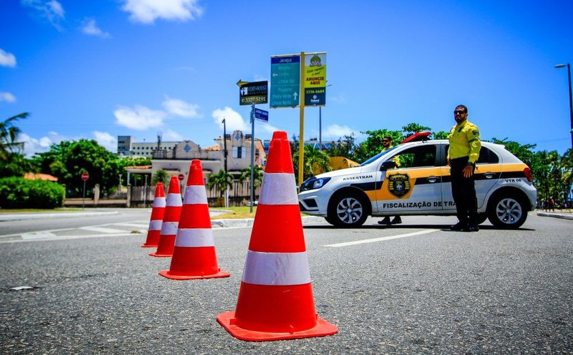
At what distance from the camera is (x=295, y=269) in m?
2.54

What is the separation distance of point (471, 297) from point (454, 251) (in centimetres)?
236

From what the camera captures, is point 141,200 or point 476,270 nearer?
point 476,270

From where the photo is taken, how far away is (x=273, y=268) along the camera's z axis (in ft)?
8.23

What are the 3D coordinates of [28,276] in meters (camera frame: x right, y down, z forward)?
(-2.56, 0.99, 4.33)

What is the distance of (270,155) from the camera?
2816 millimetres

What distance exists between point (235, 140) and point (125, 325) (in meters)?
75.4

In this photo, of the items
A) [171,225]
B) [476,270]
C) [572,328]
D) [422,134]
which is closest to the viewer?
[572,328]

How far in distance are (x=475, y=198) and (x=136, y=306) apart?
6.60m

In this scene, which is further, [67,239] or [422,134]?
[422,134]

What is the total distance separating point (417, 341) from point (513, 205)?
7449 mm

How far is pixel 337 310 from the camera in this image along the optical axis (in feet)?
9.39

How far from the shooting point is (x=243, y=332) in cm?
238

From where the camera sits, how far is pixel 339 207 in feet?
30.1

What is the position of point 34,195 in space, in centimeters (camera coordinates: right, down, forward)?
(-1537, 110, 2659)

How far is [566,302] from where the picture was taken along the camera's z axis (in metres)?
3.02

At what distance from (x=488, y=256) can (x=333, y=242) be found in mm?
2179

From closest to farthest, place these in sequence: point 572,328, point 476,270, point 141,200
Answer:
point 572,328 → point 476,270 → point 141,200

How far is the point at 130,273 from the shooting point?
14.4 feet

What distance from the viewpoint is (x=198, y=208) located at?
4285 mm

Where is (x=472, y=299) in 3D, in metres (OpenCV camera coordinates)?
(1.34, 0.88, 3.15)

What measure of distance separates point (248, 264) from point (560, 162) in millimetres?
59791

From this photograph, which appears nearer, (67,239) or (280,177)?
(280,177)
